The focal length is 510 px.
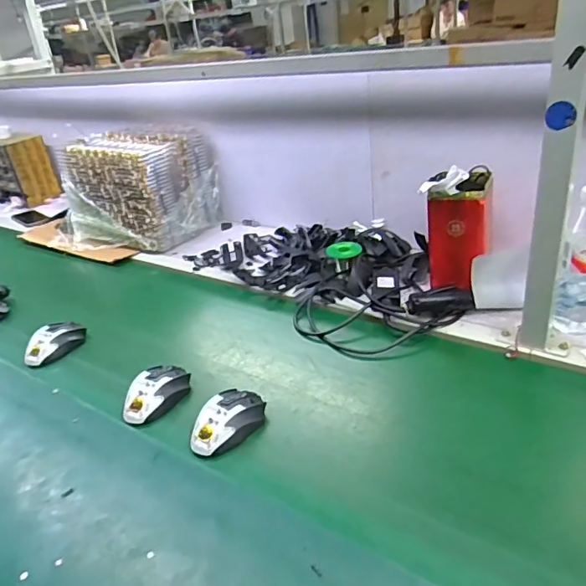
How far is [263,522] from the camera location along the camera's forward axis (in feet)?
1.813

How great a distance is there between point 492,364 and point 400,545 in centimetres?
35.6

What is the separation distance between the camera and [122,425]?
0.710m

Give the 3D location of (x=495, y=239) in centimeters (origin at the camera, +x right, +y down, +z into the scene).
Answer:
(37.0, -9.7, 93.4)

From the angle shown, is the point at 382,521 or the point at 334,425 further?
the point at 334,425

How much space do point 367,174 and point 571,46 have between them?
544 millimetres

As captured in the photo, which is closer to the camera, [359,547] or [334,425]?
[359,547]

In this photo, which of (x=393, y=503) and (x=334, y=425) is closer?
(x=393, y=503)

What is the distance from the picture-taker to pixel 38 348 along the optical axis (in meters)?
0.880

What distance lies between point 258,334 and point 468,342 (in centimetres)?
34.9

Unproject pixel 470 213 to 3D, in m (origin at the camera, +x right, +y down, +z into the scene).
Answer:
(0.288, -0.128, 0.826)

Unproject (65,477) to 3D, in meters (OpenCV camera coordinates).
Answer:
(-0.286, 0.233, 0.643)

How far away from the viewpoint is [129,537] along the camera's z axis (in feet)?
1.824

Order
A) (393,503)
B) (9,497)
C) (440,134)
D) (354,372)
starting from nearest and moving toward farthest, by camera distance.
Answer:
(393,503), (9,497), (354,372), (440,134)

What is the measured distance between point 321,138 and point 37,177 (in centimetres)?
105.2

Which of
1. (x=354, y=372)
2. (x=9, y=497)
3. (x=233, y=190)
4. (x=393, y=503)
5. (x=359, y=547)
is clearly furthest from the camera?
(x=233, y=190)

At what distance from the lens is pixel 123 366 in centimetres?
85.4

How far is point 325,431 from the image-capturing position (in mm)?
682

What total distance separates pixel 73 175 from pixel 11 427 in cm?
71.0

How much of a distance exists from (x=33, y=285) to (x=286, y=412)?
0.754m

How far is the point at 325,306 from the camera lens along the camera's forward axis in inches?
37.28

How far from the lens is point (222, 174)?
132.4cm

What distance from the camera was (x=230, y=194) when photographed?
4.428 ft
